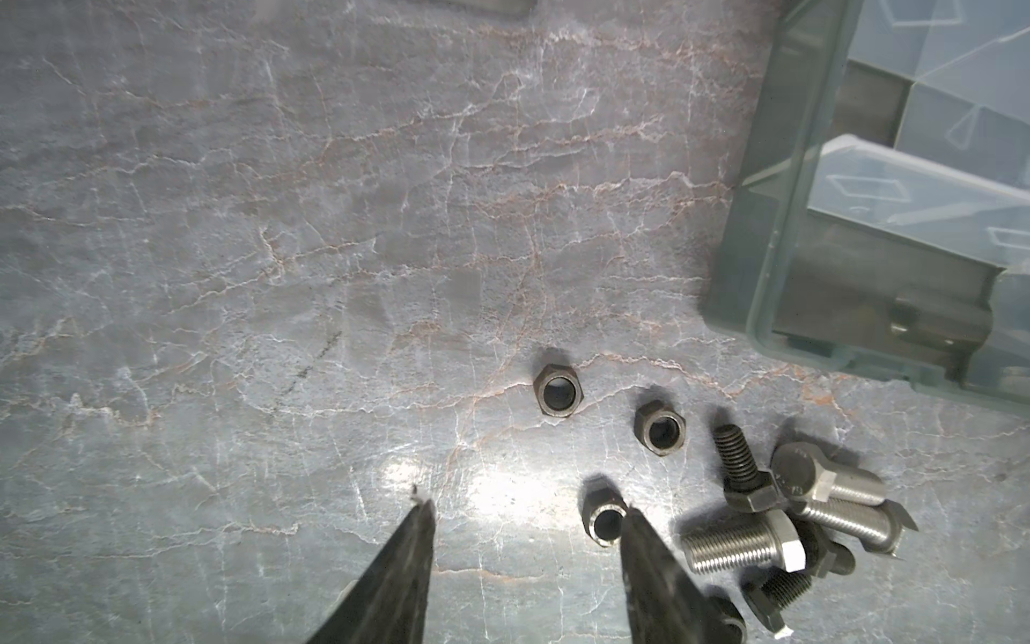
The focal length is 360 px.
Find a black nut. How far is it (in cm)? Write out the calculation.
Position in the image: (556, 385)
Opposite edges: (549, 364), (566, 416)
Size in the image = sqrt((566 - 549)^2 + (416 - 364)^2) = 55 px
Actual size ≈ 2.4 cm
Depth = focal length * actual size / size in the image = 360 * 2.4 / 55 = 15.7 cm
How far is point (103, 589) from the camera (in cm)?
17.1
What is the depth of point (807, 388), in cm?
18.2
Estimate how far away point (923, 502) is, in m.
0.192
